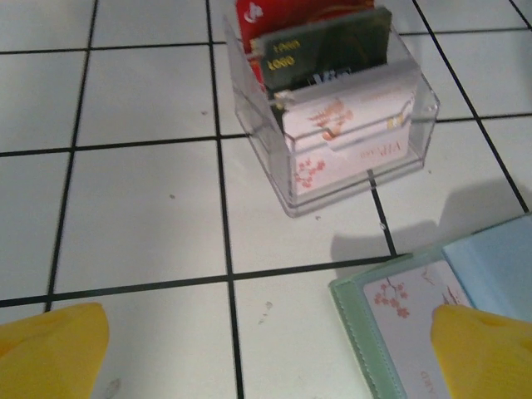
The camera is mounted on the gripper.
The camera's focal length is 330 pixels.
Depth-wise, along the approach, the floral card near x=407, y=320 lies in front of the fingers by 6.0 cm.
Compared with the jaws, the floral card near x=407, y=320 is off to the right.
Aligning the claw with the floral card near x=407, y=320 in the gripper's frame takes 7.5 cm to the right and 6.2 cm down.
